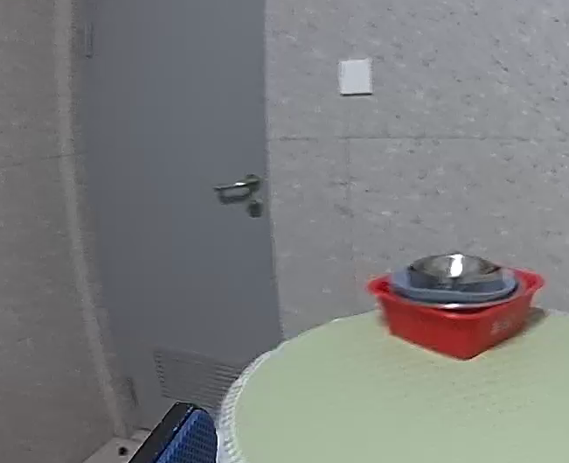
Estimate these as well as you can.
The spot at pixel x=320, y=68 and the red basket located at x=456, y=323 are 0.94m apart.
Taking depth into account, the round green-clothed table located at x=439, y=432 and the grey door located at x=176, y=170 are 1.41m apart.
The round green-clothed table located at x=439, y=432 appears at a camera distance of 0.58m.
Straight-line distance, the spot at pixel x=325, y=117 to the spot at pixel x=100, y=24: 1.00m.
The depth of the grey door located at x=176, y=170 is 1.82m.
As for the red basket located at x=456, y=323 and the spot at pixel x=100, y=24, the farther away is the spot at pixel x=100, y=24.
The estimated depth of the spot at pixel x=43, y=225 from the camera is 1.88m.
Between the spot at pixel x=489, y=40 and the spot at pixel x=363, y=292, the one that comes first in depth is the spot at pixel x=489, y=40.
